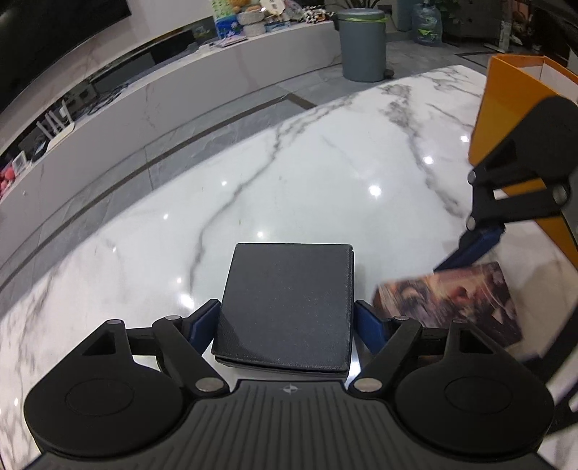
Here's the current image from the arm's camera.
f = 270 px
Can you tell how far pixel column 113, row 93 is from the camera in mm? Leave out the unit.
936
Say the depth of pixel column 440, row 340. [mm] Leave out the unit.
85
Depth-wise, which is further back, pixel column 299, row 42 or pixel column 503, row 258?
pixel column 299, row 42
